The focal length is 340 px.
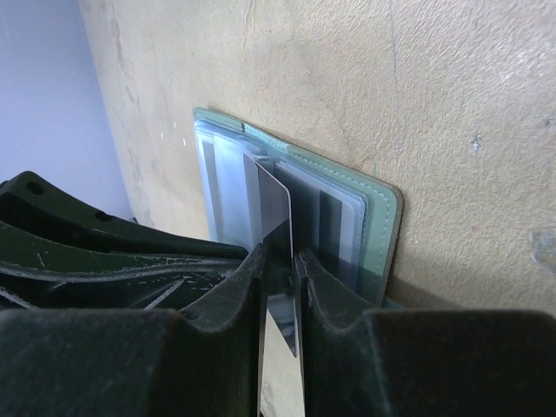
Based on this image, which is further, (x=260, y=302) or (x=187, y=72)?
(x=187, y=72)

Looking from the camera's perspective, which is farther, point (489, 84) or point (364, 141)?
point (364, 141)

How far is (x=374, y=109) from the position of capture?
0.10 metres

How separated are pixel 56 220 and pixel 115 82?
39.1cm

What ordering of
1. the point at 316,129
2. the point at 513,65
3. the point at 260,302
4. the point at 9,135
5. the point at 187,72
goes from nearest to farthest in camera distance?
1. the point at 513,65
2. the point at 260,302
3. the point at 316,129
4. the point at 187,72
5. the point at 9,135

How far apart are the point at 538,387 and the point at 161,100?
1.067ft

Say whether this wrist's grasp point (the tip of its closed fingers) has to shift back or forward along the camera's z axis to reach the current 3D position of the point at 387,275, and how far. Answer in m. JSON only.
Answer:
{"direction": "back", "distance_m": 0.032}

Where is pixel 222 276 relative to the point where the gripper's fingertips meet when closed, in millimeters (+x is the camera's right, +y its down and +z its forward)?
(-30, 17, 26)

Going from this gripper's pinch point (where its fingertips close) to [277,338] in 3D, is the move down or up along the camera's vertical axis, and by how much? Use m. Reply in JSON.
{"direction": "down", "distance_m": 0.066}

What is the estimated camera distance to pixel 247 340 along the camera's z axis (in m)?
0.07

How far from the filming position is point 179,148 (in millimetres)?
297

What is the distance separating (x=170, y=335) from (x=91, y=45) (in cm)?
70.1

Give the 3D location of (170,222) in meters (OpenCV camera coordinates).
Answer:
(-0.138, 0.012, 0.414)

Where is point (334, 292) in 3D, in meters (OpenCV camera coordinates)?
(0.013, 0.021, 0.090)

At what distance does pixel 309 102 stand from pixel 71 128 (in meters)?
0.68

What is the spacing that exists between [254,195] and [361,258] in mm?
67

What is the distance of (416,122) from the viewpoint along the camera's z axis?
0.304ft

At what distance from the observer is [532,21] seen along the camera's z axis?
65 mm

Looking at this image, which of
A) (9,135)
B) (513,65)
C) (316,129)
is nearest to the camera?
(513,65)

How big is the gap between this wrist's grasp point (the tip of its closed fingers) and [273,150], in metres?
0.04

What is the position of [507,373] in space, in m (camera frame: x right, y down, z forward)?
(0.020, 0.014, 0.030)

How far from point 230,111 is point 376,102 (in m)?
0.11

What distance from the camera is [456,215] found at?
0.295 feet

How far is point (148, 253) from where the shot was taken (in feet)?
0.58

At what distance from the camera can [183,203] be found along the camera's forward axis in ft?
1.09

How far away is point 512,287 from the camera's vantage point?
3.25 inches
